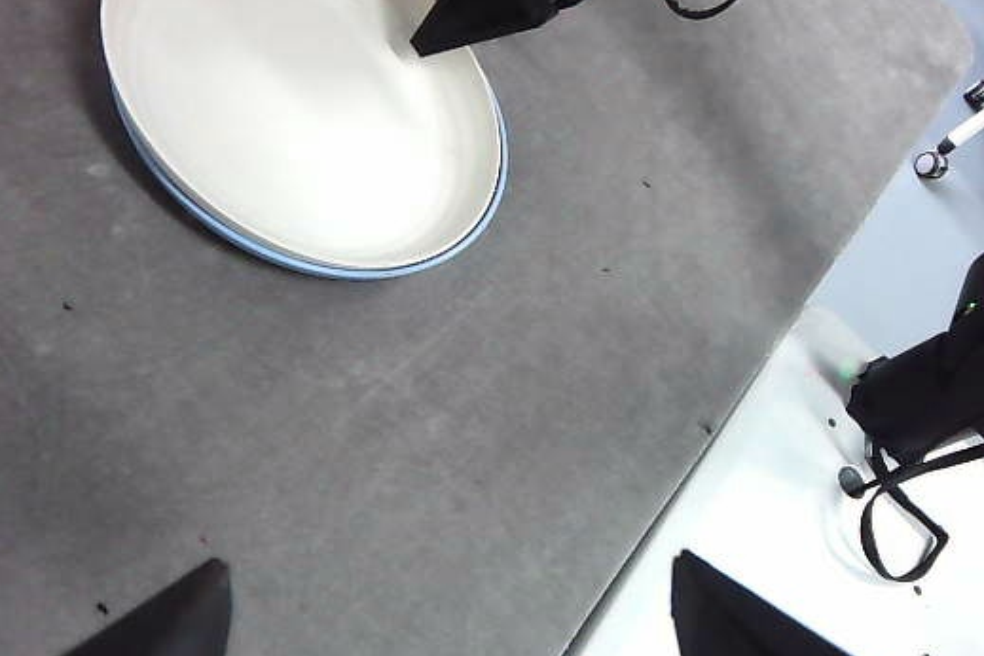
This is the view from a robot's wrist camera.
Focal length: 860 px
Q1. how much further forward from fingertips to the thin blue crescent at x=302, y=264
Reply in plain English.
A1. In the pointing direction, the distance still to close between the jaws and the thin blue crescent at x=302, y=264 is 278 mm.

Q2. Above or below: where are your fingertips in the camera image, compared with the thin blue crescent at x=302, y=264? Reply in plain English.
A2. The fingertips appear below the thin blue crescent at x=302, y=264 in the camera image.

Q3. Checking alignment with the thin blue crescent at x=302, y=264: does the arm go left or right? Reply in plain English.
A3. The lateral correction needed for the thin blue crescent at x=302, y=264 is to the left.

